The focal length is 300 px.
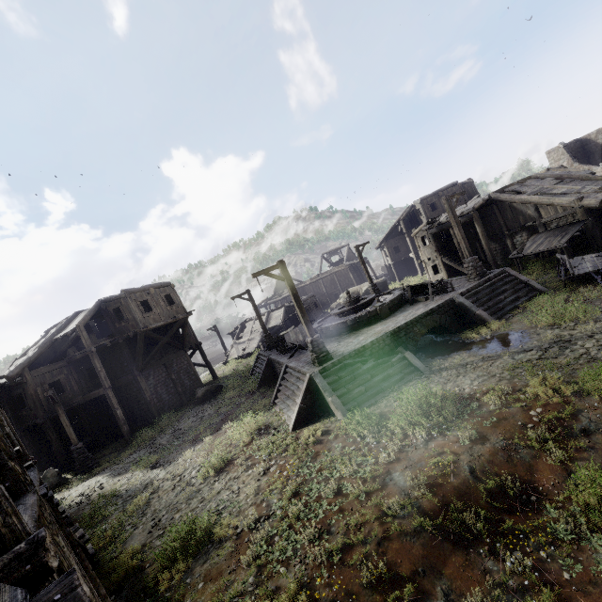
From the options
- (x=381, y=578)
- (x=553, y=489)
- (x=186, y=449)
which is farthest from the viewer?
(x=186, y=449)

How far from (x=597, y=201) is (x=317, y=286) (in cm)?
3359

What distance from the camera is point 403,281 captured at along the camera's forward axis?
133 feet

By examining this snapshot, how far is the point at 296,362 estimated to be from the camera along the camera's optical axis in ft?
49.8

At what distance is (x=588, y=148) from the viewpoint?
35.9 meters

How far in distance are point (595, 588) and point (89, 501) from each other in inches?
616

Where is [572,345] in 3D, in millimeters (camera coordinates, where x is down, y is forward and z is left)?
(1370, 9227, -8318)

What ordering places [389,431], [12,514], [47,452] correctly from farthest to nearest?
[47,452]
[389,431]
[12,514]

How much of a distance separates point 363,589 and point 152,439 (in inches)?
670

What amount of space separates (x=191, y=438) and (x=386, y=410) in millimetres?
10623

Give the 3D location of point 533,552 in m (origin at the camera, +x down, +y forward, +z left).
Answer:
(4.12, 4.93, -3.81)

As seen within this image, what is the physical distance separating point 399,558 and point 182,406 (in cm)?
2146

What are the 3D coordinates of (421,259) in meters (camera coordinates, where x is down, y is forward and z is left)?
(-4.00, 28.77, -11.55)

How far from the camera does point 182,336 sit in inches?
1007

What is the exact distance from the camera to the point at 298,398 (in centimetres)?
1262

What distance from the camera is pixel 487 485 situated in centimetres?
609

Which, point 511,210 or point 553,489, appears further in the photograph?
point 511,210

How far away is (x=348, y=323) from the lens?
16.6 m

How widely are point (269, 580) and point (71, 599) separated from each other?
18.9 feet

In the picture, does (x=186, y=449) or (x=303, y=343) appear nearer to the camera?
(x=186, y=449)

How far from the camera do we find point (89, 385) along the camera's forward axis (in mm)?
21016

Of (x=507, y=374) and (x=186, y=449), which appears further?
(x=186, y=449)

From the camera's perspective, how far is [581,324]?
10.2 m
